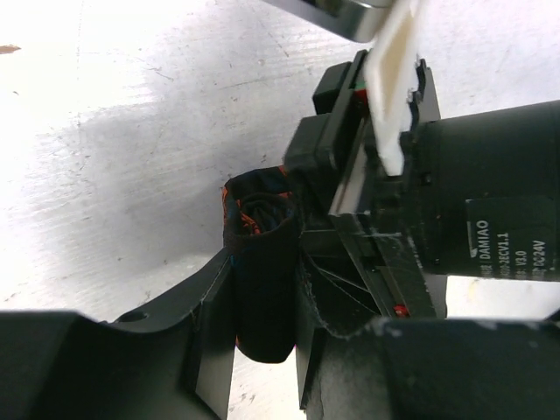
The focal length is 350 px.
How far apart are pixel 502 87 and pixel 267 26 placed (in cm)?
21.2

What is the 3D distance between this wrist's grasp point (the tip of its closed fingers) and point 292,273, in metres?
0.025

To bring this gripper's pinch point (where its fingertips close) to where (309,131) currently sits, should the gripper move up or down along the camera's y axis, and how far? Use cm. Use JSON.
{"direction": "up", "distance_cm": 4.1}

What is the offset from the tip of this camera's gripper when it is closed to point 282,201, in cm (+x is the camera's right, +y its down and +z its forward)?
(0.7, -2.3, 1.9)

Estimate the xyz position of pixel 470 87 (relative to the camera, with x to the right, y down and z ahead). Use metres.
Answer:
(0.148, -0.097, 0.262)

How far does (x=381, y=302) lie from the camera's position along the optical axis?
0.129m

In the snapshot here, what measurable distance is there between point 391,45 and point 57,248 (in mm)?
167

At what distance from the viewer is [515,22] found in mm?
269

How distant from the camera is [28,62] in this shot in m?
0.144

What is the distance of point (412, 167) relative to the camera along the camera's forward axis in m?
0.095

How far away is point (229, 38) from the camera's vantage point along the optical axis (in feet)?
0.584

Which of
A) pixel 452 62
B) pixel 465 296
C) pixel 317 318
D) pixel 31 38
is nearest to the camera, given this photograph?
pixel 317 318

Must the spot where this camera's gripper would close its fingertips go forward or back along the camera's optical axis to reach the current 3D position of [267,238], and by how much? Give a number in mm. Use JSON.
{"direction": "back", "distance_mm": 30}

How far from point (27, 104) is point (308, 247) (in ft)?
0.453

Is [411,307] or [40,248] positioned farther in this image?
[40,248]

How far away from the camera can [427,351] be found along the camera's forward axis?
31 millimetres

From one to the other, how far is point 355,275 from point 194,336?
0.313 ft

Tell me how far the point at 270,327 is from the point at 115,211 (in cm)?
10.0

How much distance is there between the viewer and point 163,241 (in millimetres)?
186

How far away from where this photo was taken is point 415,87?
11.2cm

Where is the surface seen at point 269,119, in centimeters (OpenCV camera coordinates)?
(-0.5, -5.4, 19.7)

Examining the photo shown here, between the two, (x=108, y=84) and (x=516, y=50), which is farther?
(x=516, y=50)

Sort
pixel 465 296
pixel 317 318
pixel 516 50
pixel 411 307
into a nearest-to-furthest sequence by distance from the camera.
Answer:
pixel 317 318, pixel 411 307, pixel 516 50, pixel 465 296

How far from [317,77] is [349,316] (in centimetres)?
16.6

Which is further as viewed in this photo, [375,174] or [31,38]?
[31,38]

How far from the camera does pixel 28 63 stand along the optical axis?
0.473 ft

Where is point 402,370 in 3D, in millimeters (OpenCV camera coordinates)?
(11, 14, 30)
